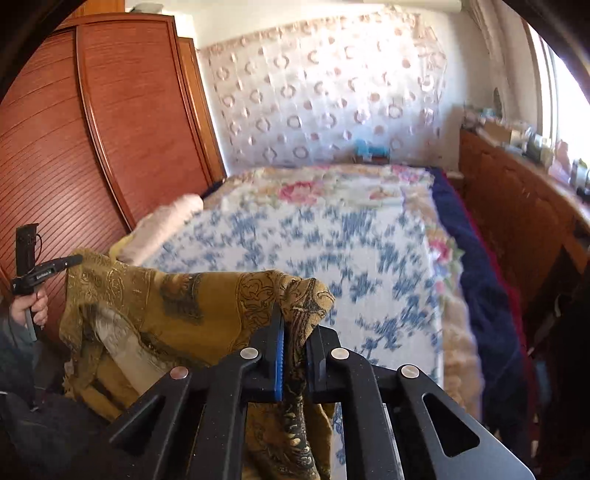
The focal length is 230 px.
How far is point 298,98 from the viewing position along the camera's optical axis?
169.0cm

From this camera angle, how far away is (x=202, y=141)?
1.297 m

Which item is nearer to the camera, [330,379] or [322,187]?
[330,379]

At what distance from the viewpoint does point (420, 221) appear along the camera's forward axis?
1.210ft

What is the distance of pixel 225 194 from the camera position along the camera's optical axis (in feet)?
4.141

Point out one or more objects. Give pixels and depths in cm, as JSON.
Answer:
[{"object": "blue-and-white floral bedspread", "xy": [332, 236], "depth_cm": 37.1}]

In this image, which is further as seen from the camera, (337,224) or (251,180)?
(251,180)

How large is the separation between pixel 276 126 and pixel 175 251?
1.886 meters

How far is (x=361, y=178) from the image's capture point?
1.207m

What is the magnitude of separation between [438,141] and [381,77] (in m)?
0.741

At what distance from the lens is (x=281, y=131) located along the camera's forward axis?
1927 millimetres

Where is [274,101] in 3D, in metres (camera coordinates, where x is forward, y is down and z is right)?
(1.750, -1.360, -0.179)

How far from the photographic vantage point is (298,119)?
5.972 feet

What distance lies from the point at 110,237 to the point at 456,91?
2590mm

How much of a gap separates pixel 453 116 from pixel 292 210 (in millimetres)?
1968

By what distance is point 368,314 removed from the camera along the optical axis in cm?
25.1

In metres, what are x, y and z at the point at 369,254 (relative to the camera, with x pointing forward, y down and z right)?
(0.326, 0.005, 0.111)

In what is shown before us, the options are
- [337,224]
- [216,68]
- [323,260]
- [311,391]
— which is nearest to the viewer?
[311,391]
